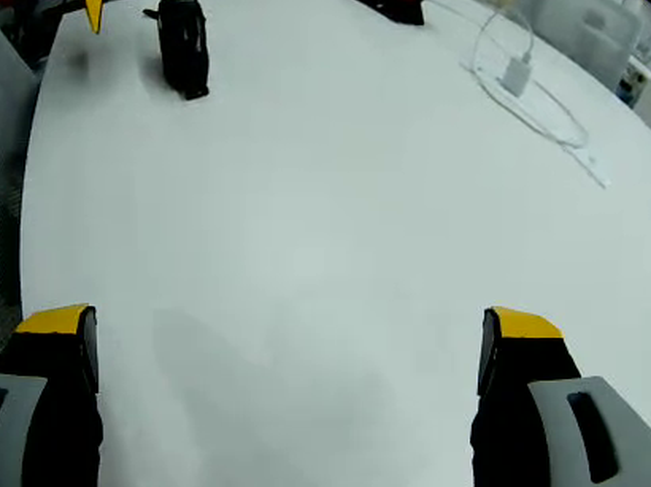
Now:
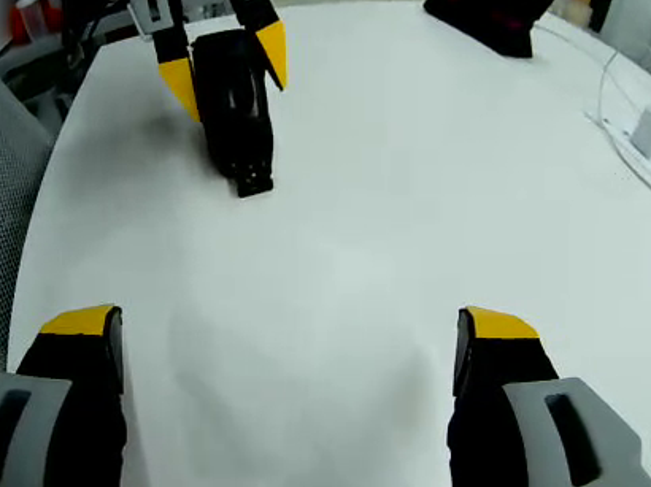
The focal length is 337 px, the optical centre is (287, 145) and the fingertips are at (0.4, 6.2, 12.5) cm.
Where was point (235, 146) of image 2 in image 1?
[183, 69]
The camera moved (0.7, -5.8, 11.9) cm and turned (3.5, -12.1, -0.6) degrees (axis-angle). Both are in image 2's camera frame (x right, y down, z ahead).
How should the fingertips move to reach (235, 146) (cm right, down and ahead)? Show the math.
Match in image 1: (183, 69)
Lens distortion: too large to triangulate
Depth ≈ 21.4 cm
Right of the camera = (x - centre x) * depth / focal length = (235 - 287) * 21.4 / 337 = -3.3 cm
Down from the camera = (y - centre y) * depth / focal length = (146 - 145) * 21.4 / 337 = 0.1 cm
From the fingertips = (right, down, depth) - fingertips = (-3.3, 0.1, 21.4) - (0.4, 6.2, 12.5) = (-3.7, -6.1, 8.9) cm
Is that point where the fingertips would close? no
